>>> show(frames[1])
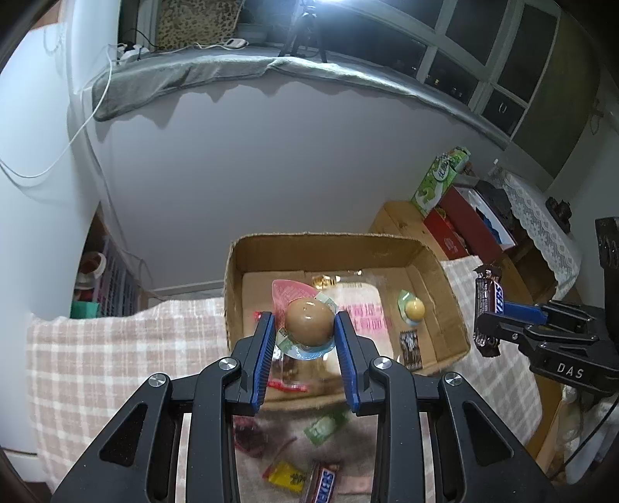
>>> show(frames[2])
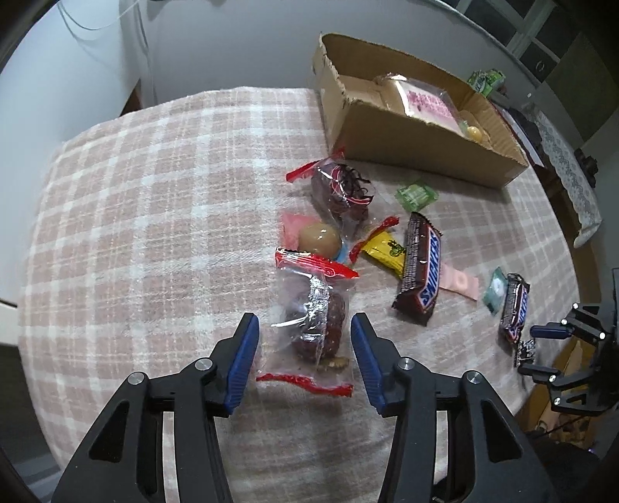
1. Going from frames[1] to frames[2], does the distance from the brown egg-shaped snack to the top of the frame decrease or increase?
decrease
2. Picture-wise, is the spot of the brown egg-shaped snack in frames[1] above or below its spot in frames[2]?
below
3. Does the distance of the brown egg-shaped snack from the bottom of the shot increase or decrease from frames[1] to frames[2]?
increase
